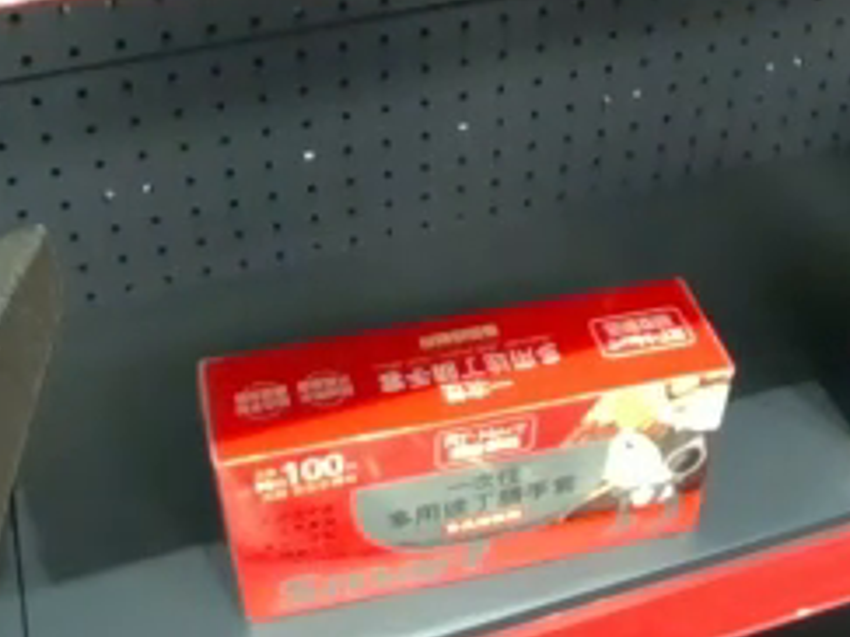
Find the depth of the red box at x=445, y=449. Use a full sentence.
The camera sees the red box at x=445, y=449 at a depth of 51.5 cm.

Give the true size of the red box at x=445, y=449 along its longest axis. Use a full sentence.
The overall length of the red box at x=445, y=449 works out to 23.4 cm.

